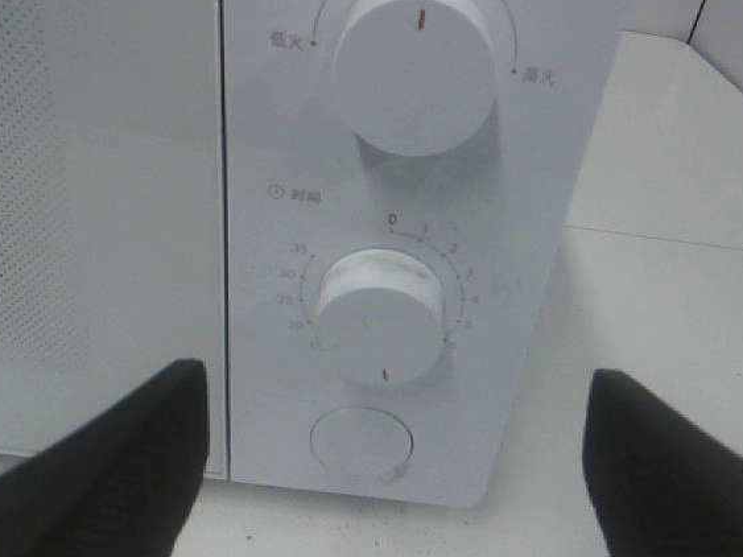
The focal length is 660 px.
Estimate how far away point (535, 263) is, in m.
0.186
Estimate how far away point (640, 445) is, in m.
0.101
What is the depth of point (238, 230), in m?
0.182
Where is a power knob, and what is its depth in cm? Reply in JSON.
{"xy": [415, 67], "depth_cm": 14.1}
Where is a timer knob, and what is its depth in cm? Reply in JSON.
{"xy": [378, 316], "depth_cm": 17.6}
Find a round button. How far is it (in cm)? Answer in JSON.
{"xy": [362, 442], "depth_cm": 22.4}
